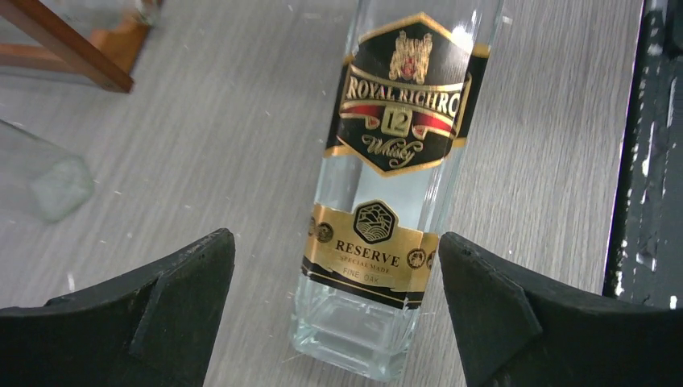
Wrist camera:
### Compared to the labelled bottle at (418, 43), is the label down or up on screen?
Down.

### which side of the image does the labelled bottle need to move toward to line up with the gripper?
Left.

### Tell me if the label is on the right or left side of the gripper as shown in the photo.
Right.

### Would the fingertips undershoot the level of the labelled bottle were the gripper moved 10cm forward along its axis?
No.

